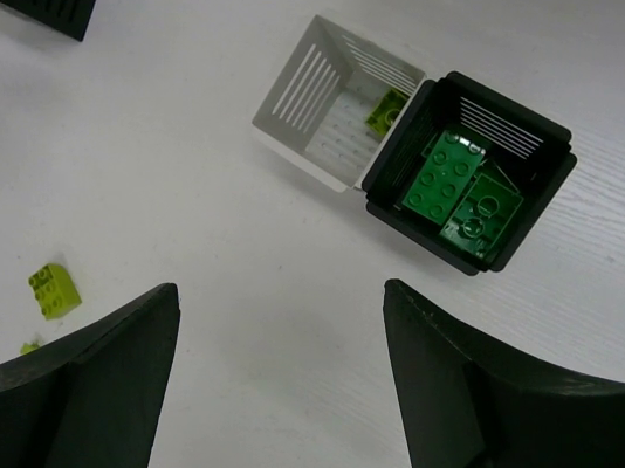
Which is in closer range of the fingertips, the white container at (337, 75) or the black slatted bin at (471, 169)?
black slatted bin
Give me the side offset to the yellow-green lego at (56, 295), measured from the fingertips. [metres]
left 0.226
